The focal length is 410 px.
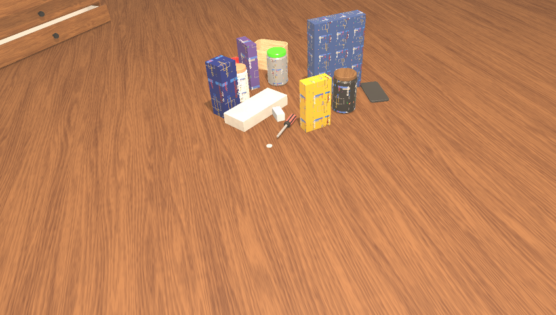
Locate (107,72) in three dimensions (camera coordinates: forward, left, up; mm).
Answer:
(1845, 760, 379)

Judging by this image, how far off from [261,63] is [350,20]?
0.470 metres

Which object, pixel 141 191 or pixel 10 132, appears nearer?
pixel 141 191

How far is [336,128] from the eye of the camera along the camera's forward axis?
1.400 metres

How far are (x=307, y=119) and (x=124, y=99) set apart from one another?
768 mm

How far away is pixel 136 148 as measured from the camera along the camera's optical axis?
4.473ft

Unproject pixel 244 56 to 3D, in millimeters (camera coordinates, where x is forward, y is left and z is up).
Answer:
(1592, 130, 388)

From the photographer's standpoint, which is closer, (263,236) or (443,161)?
(263,236)

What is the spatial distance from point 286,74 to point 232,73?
0.307m

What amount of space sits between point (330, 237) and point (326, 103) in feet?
1.666

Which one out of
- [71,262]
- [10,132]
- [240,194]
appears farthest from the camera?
[10,132]

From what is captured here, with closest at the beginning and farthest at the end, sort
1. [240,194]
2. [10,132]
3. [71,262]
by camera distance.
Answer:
[71,262]
[240,194]
[10,132]

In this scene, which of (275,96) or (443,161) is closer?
(443,161)

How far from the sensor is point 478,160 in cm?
122.7

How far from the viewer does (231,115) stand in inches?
55.98

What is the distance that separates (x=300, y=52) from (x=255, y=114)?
2.069 ft

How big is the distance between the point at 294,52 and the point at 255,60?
1.292 feet

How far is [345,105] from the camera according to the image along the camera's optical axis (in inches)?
56.92

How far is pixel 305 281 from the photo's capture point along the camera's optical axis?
92.2 cm

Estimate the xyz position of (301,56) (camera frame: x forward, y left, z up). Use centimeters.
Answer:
(188.1, -10.6, 46.1)

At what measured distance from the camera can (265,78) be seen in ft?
5.649

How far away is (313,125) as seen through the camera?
1383mm

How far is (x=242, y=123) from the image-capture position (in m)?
1.390
